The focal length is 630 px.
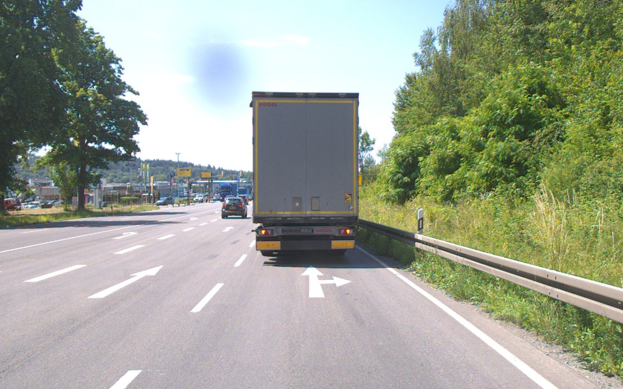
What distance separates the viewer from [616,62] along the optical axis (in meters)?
20.1

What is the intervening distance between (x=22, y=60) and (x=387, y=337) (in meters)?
36.4

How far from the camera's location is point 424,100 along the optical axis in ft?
153

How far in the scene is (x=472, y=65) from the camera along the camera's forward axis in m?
31.6

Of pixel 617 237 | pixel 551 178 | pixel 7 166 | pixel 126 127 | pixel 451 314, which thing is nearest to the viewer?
pixel 451 314

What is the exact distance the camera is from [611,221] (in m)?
11.8

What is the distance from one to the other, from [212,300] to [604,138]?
12.0m

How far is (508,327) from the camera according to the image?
752 centimetres

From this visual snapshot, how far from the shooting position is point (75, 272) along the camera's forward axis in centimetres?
1363

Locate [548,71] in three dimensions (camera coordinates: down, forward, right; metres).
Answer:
(-4.22, 22.60, 8.57)

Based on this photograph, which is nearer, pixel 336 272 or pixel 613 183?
pixel 336 272

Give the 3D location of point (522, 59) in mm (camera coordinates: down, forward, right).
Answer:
(-5503, 26826, 9017)

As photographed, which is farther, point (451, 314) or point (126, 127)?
point (126, 127)

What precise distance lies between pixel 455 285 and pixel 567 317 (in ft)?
11.7

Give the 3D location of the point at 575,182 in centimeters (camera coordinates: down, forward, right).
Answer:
(-31, 1698, 719)

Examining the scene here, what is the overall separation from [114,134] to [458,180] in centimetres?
4510

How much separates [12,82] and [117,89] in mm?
22938

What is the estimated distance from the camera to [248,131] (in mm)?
15031

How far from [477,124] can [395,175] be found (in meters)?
13.5

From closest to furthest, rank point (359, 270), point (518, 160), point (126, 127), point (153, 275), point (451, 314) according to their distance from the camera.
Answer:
point (451, 314)
point (153, 275)
point (359, 270)
point (518, 160)
point (126, 127)

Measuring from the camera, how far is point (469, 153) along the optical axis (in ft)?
88.3

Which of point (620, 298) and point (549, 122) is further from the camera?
point (549, 122)

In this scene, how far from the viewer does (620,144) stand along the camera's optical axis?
15751 mm
